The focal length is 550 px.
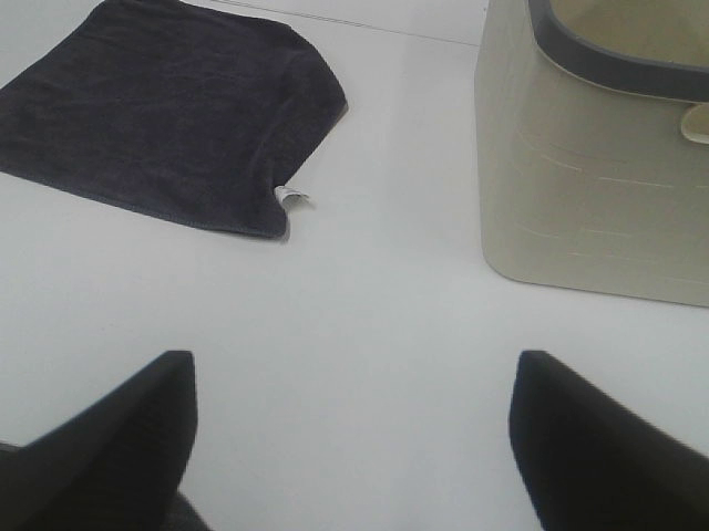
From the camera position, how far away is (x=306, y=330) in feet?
1.344

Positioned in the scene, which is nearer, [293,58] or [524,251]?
[524,251]

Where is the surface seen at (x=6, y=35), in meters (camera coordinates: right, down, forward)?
(-0.385, -0.233, 0.618)

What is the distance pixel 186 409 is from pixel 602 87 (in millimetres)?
278

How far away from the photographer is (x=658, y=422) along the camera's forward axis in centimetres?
38.5

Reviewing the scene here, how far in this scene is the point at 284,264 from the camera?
1.467 feet

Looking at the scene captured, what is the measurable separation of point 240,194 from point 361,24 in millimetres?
330

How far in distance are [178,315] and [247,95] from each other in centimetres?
27.1

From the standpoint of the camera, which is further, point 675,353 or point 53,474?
point 675,353

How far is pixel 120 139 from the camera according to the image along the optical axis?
523 mm

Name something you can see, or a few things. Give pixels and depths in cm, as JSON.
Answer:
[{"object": "towel", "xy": [166, 110], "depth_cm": 55.7}, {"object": "beige bin", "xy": [594, 177], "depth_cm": 35.1}]

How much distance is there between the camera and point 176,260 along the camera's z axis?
0.441 meters

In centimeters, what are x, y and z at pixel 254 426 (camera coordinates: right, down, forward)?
(-6.5, 11.7, 36.2)

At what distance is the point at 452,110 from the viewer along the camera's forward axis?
0.597m

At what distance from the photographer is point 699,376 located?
1.347 feet

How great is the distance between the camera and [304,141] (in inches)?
21.38

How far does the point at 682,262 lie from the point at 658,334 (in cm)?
6.3
